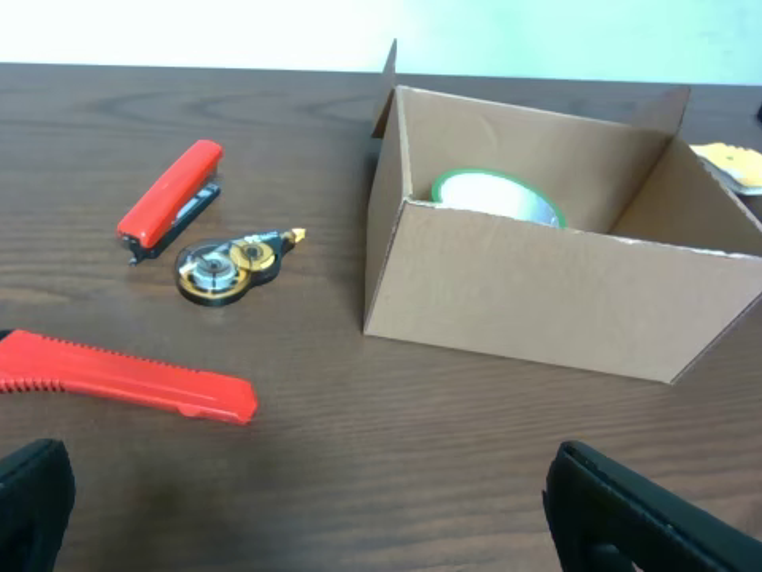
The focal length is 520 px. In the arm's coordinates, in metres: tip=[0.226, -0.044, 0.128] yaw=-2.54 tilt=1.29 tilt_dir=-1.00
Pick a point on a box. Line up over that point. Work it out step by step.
Box: at (610, 294)
Where the gripper would land: below the picture
Error right in the picture: about 0.165 m
Error up in the picture: about 0.144 m
Picture right, in the arm's axes = (cos(yaw), sin(yaw)) = (cos(-2.54), sin(-2.54)) = (-0.824, -0.566)
Picture up, in the arm's axes = (-sin(yaw), cos(yaw)) = (0.566, -0.824)
Move = error right * picture right + error up * picture up = 0.165 * (-0.824, -0.566) + 0.144 * (0.566, -0.824) = (-0.054, -0.212) m
Goal = tip + move = (0.226, -0.044) + (-0.054, -0.212) = (0.172, -0.256) m
Distance to move = sqrt((-0.054)^2 + (-0.212)^2) = 0.219 m
Already lined up (within 0.02 m)? 0.219 >= 0.02, so no
